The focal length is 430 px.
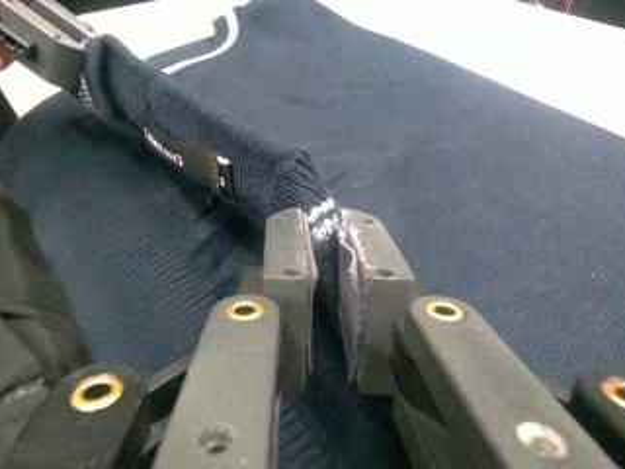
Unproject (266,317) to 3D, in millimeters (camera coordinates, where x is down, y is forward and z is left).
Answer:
(13, 69, 8)

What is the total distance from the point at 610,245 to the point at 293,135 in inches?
7.24

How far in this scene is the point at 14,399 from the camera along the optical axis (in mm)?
186

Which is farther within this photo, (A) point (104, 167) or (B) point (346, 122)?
(B) point (346, 122)

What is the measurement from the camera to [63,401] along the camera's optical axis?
0.05 m

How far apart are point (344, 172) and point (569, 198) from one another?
124mm

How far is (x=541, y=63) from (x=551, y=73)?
0.058 feet

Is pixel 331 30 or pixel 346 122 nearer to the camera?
pixel 346 122

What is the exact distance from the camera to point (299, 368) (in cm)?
8.2

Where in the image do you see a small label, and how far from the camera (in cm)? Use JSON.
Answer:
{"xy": [176, 151], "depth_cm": 17.6}

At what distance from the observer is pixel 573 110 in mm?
324

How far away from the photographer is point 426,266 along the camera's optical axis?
0.665 feet

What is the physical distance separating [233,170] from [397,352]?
0.10 meters

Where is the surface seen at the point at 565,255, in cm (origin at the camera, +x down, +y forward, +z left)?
(1.0, 21.3, -12.2)

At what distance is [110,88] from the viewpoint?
197mm

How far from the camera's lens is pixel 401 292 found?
81 millimetres

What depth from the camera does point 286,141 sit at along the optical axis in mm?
271

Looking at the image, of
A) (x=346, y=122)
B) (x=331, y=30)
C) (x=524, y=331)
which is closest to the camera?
(x=524, y=331)
